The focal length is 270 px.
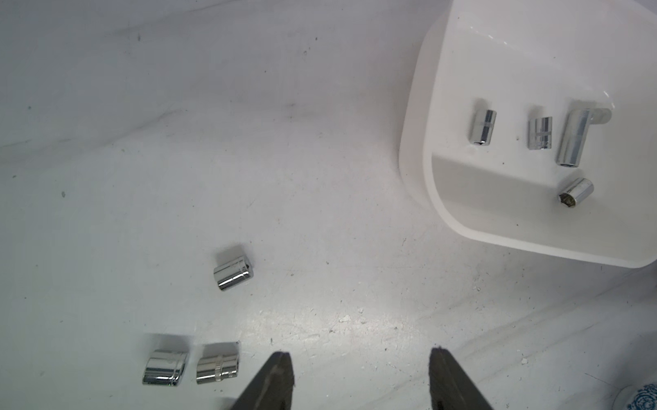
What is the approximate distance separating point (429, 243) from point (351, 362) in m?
0.116

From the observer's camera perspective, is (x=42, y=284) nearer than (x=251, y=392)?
No

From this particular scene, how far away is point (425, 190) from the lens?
0.518 ft

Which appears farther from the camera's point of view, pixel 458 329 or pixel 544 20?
pixel 458 329

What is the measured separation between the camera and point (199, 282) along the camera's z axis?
0.201 m

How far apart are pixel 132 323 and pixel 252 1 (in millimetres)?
215

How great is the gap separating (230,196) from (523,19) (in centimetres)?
24.9

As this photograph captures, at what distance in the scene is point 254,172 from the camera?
0.647 ft

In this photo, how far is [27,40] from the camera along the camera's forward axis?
0.164m

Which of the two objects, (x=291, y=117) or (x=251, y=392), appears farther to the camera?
(x=291, y=117)

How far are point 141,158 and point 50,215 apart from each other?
59 mm

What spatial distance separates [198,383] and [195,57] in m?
0.206

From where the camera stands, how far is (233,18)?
0.595ft

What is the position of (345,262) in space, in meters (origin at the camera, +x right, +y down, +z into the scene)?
(0.015, 0.043, 0.221)

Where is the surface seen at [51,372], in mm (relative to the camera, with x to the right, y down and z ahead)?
(-177, 100, 191)

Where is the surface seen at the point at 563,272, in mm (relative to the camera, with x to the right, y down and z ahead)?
(247, 66, 271)

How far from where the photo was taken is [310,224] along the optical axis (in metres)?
0.210

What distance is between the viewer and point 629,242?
0.213 metres

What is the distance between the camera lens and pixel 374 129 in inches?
8.22

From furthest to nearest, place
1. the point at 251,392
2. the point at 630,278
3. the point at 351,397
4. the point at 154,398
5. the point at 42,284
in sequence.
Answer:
the point at 630,278 > the point at 351,397 > the point at 154,398 > the point at 42,284 > the point at 251,392

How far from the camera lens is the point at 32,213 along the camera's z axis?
0.578 feet

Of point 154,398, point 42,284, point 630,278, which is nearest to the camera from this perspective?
point 42,284

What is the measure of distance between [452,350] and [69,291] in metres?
0.300
